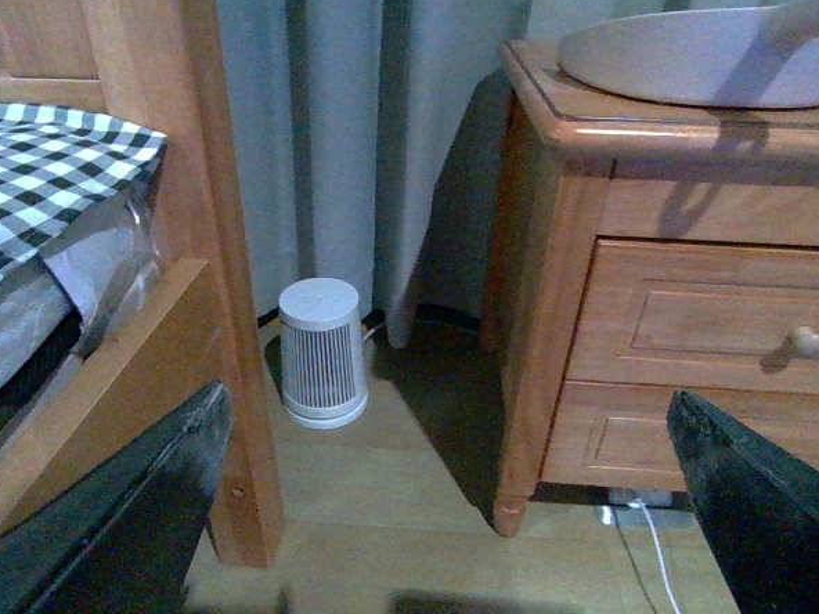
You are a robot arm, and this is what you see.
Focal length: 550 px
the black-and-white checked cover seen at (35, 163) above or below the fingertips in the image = above
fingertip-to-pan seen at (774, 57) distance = 41.0 cm
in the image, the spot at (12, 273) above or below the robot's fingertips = above
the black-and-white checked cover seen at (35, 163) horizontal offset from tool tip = left 20.5 cm
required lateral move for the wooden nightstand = right
